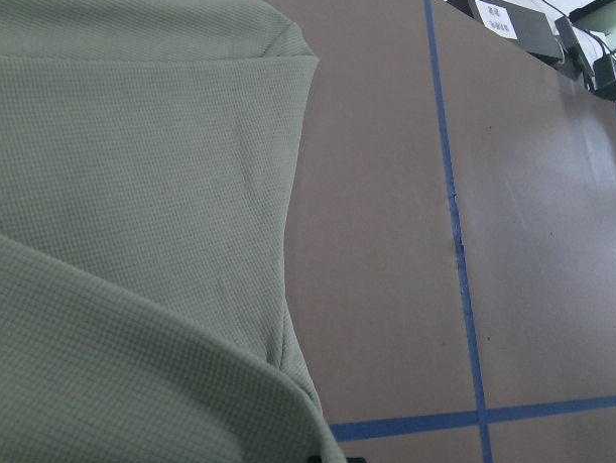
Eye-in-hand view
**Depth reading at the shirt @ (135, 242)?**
Roughly 233 millimeters

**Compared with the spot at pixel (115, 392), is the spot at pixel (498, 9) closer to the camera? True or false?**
False

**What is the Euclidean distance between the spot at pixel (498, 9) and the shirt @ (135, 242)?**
Roughly 629 millimeters

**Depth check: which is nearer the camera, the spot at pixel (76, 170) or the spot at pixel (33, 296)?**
The spot at pixel (33, 296)

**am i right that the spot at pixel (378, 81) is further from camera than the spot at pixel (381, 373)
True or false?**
True

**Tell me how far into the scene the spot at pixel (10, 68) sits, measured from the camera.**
Roughly 222 millimeters

